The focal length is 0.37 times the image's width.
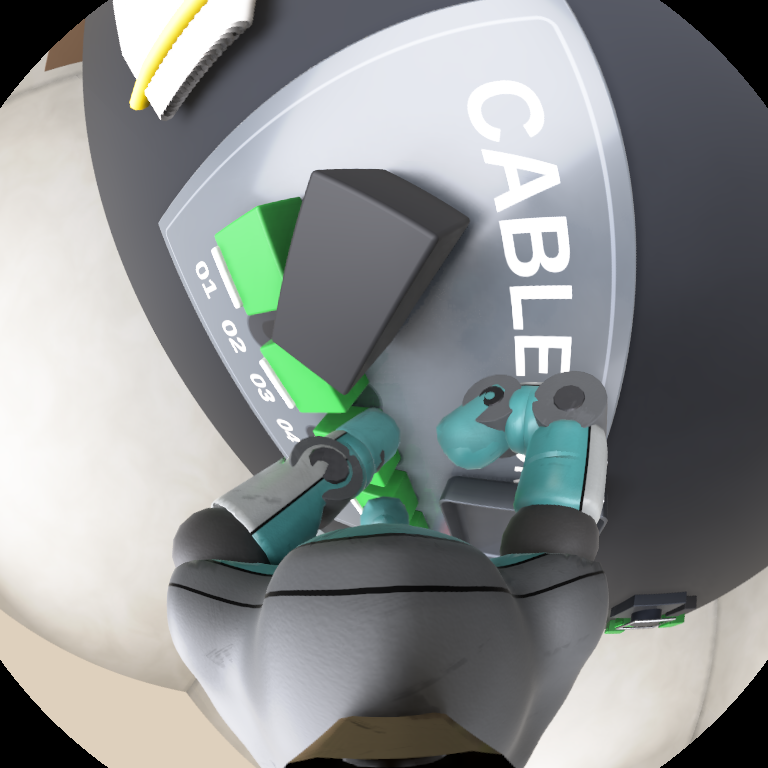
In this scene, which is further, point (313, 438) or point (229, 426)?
point (229, 426)

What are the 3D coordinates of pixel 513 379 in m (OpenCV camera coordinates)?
(0.042, -0.001, 0.087)

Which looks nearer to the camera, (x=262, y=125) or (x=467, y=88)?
(x=467, y=88)

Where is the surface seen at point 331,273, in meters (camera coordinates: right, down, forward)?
(-0.019, -0.040, 0.098)

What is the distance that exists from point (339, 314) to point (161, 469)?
188.3cm

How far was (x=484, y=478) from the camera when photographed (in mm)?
219

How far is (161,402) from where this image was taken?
4.377 feet

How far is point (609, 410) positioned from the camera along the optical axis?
130 mm

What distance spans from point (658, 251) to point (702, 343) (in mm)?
63

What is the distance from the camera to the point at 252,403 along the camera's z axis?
0.334m

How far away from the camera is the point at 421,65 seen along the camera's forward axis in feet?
0.221

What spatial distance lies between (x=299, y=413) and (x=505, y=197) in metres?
0.263

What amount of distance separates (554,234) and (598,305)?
40 mm

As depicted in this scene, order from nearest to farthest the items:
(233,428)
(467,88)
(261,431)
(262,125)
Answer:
(467,88)
(262,125)
(261,431)
(233,428)

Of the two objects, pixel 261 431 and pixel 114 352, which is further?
pixel 114 352

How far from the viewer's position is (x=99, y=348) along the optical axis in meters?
0.976

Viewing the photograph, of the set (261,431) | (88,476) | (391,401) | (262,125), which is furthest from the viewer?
(88,476)

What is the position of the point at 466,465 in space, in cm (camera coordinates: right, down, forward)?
(2.6, 2.6, 8.6)

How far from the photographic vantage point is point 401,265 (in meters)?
0.084

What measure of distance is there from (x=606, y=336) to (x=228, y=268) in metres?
0.217

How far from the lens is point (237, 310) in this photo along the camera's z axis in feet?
0.758

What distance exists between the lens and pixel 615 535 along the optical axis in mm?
206

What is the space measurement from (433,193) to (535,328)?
0.082 metres
